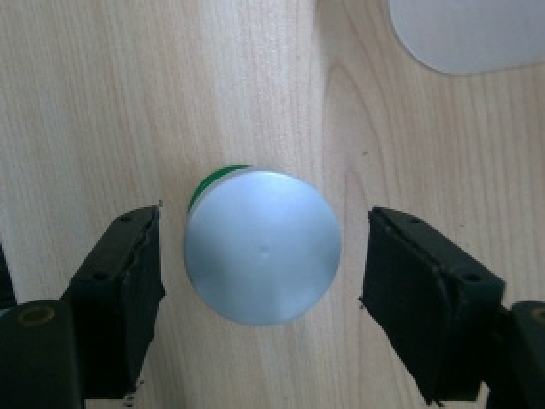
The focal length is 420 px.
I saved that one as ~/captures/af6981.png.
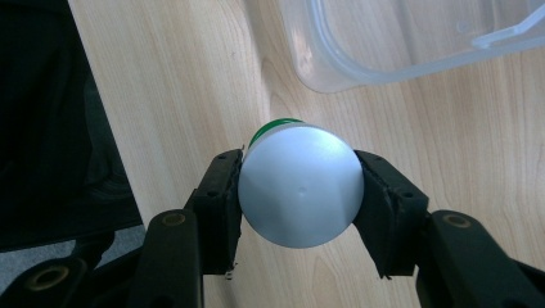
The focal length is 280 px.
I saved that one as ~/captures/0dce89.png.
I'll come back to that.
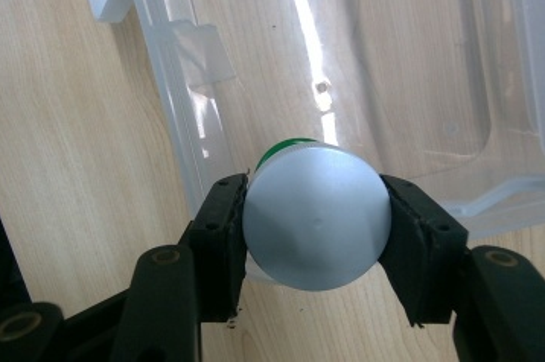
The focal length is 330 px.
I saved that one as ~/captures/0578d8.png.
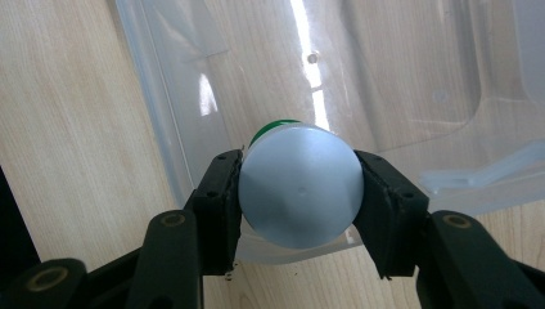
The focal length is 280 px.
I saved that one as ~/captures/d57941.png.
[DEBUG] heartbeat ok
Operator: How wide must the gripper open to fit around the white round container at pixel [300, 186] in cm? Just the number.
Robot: 3.9
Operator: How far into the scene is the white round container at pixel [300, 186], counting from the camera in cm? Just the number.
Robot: 8.6
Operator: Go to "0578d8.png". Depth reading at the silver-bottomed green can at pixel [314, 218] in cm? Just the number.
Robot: 8.7
